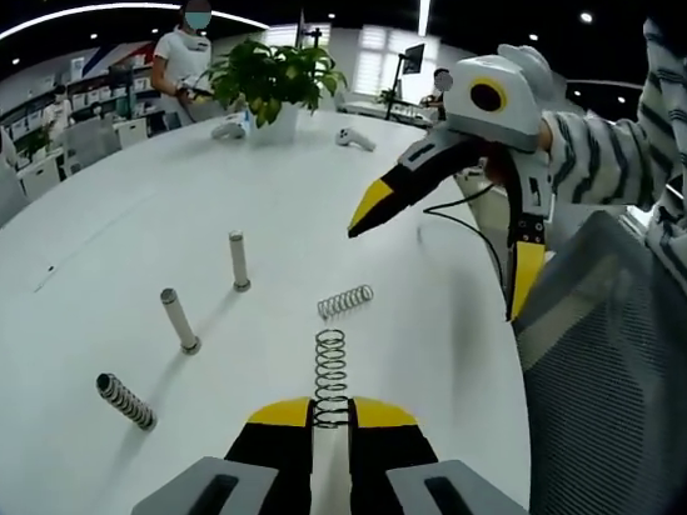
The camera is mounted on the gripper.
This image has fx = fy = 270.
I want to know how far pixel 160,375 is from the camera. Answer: 148 mm
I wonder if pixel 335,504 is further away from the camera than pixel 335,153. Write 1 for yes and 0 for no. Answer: 0
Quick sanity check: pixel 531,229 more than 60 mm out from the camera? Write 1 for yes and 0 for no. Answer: 1
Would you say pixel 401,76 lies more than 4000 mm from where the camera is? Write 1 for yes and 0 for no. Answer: 0
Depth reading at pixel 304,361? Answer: 184 mm
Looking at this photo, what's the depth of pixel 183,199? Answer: 375 mm
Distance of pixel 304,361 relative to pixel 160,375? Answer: 114 mm
